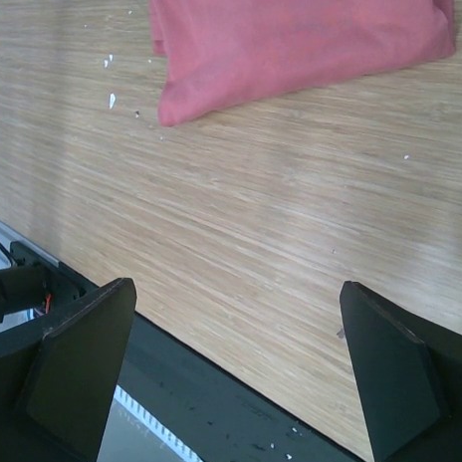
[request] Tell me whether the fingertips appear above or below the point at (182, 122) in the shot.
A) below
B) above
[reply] A
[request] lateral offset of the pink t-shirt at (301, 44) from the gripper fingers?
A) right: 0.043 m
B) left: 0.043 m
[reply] A
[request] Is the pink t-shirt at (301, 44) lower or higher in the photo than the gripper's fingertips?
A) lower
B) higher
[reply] B
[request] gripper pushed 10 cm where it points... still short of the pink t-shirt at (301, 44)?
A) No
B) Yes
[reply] B
